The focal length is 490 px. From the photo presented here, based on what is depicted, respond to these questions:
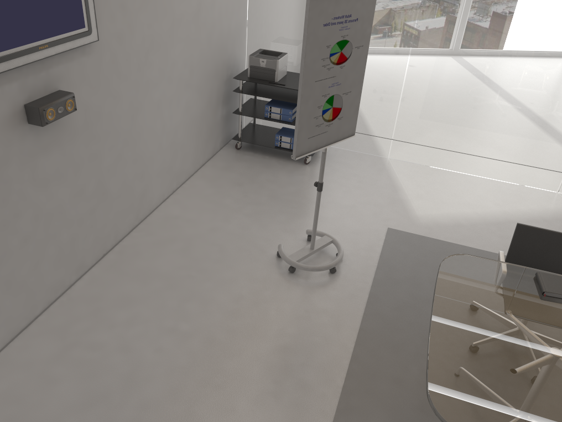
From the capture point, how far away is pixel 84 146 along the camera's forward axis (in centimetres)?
343

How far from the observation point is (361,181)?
17.5ft

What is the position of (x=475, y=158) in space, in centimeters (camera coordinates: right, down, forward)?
(220, -60, 553)

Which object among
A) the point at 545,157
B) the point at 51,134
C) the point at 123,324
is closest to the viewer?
the point at 51,134

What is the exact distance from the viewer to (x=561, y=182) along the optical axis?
18.5 ft

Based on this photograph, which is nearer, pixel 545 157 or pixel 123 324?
pixel 123 324

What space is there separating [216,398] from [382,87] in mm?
3886

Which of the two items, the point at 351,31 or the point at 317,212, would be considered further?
the point at 317,212

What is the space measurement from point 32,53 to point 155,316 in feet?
6.03

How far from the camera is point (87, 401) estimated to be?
2842 mm

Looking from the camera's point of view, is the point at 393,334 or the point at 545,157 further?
the point at 545,157

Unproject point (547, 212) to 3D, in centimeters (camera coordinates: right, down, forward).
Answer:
(274, 2, 504)

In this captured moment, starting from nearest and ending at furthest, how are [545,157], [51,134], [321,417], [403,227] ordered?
[321,417]
[51,134]
[403,227]
[545,157]

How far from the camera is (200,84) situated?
4.90 m

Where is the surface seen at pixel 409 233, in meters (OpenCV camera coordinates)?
(1.19, 0.21, 4.53)

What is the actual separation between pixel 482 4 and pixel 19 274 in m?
4.65

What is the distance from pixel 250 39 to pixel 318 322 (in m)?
3.61

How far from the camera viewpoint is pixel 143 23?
12.3ft

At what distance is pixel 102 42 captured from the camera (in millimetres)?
3357

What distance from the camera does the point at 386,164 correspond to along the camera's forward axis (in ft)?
18.8

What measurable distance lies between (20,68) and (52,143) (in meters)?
0.53

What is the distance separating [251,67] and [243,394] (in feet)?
11.7

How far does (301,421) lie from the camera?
9.28 feet
